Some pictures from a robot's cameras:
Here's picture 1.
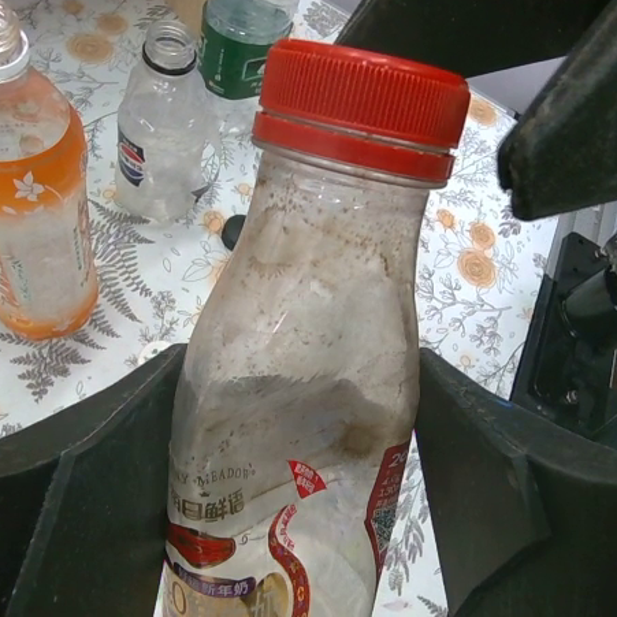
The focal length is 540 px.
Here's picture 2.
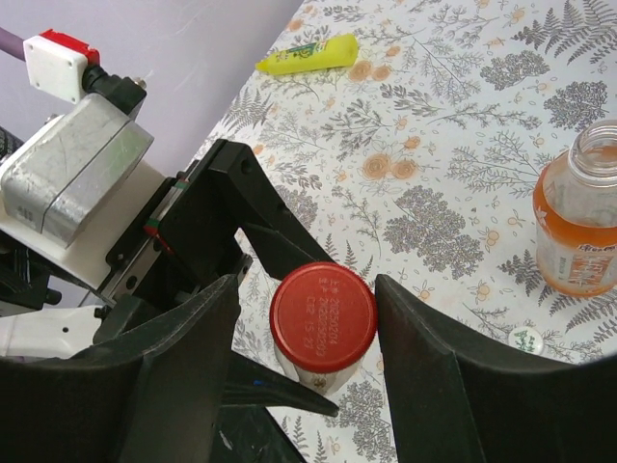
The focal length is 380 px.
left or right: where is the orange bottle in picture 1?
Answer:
left
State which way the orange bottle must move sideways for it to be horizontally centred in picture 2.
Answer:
left
